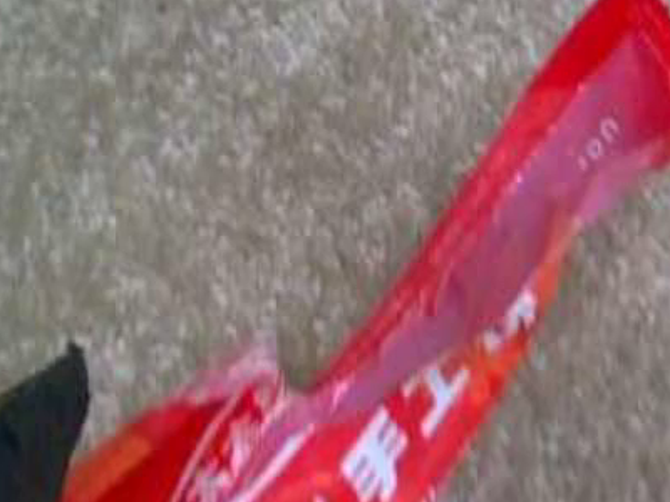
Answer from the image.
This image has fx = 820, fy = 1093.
is the spot at x=521, y=7 behind the spot at x=659, y=270 depth-wise
Answer yes or no.
Yes.
Tell me how much more distant the spot at x=625, y=112 is than the spot at x=47, y=457.
It's 64 mm farther away.
Are the camera and the spot at x=17, y=343 separated by more than 400 mm? Answer yes or no.
No.
please estimate depth for the spot at x=558, y=394
About 182 mm from the camera.
Is the separation between the spot at x=565, y=375 and the camera under 89 mm? Answer yes or no.
No.
